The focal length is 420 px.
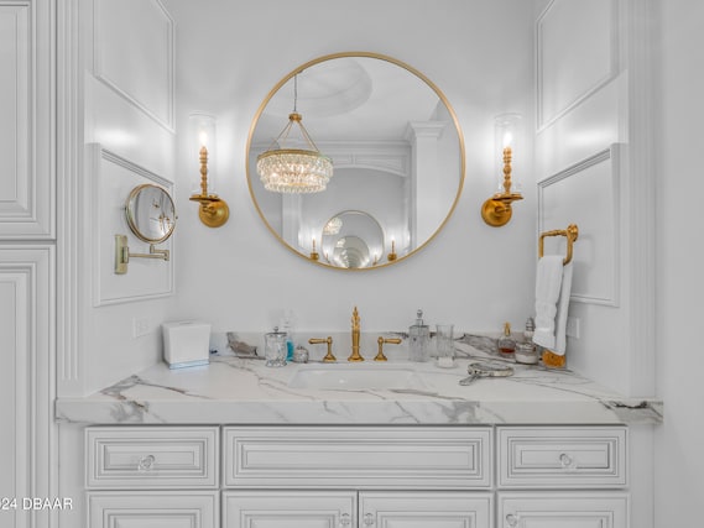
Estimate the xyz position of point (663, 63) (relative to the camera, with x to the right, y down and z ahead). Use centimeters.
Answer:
(94, -60, 122)

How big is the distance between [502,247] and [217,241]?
1.33 m

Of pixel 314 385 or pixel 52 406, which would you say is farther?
pixel 314 385

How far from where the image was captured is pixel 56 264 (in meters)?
1.34

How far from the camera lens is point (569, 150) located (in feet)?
5.24

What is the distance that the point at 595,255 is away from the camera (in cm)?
143

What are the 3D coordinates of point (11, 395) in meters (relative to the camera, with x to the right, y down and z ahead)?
(-1.05, 0.40, 1.32)

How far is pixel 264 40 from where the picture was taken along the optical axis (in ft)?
6.38

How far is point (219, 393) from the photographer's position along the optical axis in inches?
53.5

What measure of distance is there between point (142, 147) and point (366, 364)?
50.0 inches

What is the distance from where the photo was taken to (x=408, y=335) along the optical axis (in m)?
1.88

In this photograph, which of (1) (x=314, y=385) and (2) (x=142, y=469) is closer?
(2) (x=142, y=469)

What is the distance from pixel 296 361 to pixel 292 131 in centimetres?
104

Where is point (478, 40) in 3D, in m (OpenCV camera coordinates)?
(0.59, -1.04, 1.92)

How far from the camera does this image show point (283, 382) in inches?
59.2

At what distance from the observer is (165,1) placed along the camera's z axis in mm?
1921

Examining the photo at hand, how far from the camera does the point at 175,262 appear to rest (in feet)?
6.34

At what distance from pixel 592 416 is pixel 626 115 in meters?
0.93

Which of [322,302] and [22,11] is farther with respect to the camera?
[322,302]

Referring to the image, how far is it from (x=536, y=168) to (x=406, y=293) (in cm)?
84

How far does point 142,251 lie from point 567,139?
1.73 meters
